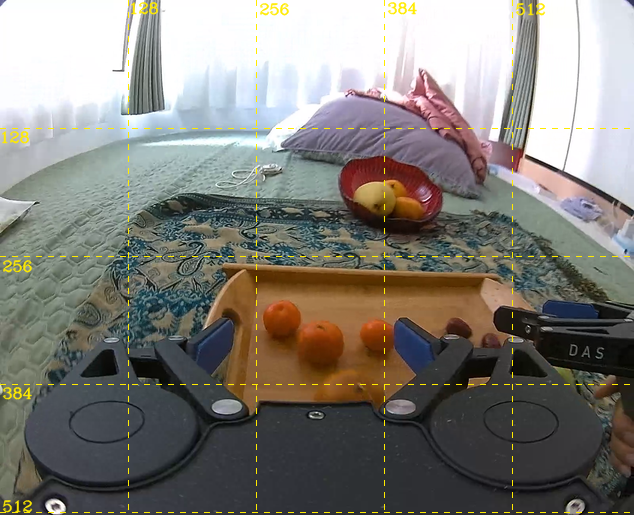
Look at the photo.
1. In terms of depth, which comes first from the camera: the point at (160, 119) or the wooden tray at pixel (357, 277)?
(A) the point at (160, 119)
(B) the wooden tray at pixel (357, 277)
B
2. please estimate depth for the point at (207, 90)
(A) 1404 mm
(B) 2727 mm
A
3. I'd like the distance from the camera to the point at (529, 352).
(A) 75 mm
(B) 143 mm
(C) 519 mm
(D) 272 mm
A
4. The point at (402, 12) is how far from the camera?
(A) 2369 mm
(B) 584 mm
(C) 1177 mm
C
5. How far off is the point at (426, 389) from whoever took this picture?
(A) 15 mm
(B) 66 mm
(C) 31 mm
B
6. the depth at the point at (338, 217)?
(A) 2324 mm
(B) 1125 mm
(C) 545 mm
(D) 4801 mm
C
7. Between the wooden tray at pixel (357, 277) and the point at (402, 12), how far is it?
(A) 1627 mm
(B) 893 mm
A
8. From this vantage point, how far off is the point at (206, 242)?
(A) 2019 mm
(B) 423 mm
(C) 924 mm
B
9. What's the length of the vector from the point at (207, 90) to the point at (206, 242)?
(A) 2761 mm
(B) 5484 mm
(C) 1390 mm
C
